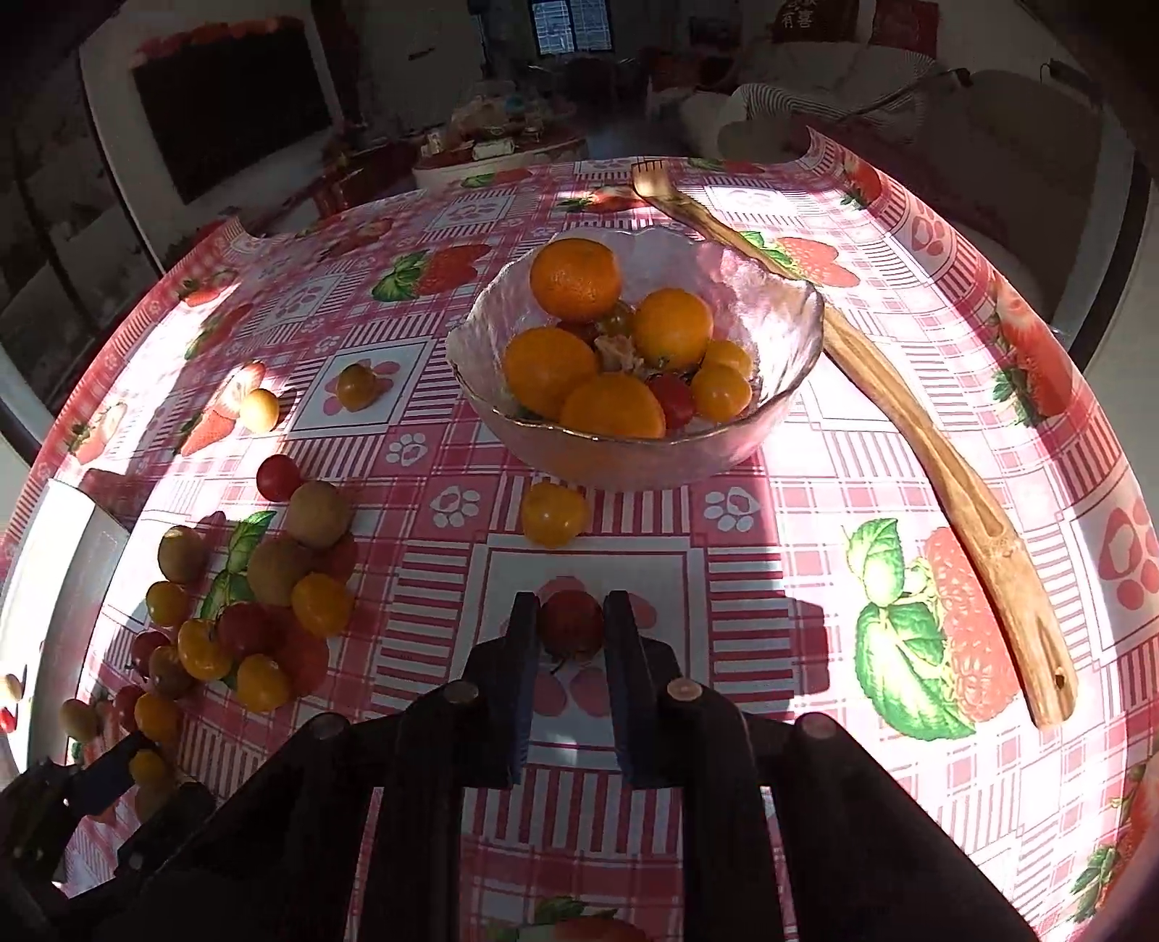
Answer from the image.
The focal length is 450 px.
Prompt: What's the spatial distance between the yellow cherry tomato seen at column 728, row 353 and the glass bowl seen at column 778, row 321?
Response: 2.4 cm

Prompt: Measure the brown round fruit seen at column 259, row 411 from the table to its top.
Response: 2.1 cm

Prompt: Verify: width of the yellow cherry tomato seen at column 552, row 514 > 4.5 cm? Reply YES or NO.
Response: NO

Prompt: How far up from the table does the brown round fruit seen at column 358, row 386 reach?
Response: 1.8 cm

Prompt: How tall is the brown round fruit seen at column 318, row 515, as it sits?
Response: 2.1 cm

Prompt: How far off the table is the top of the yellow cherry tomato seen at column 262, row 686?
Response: 1.7 cm

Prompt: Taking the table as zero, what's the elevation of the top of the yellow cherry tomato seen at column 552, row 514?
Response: 1.8 cm

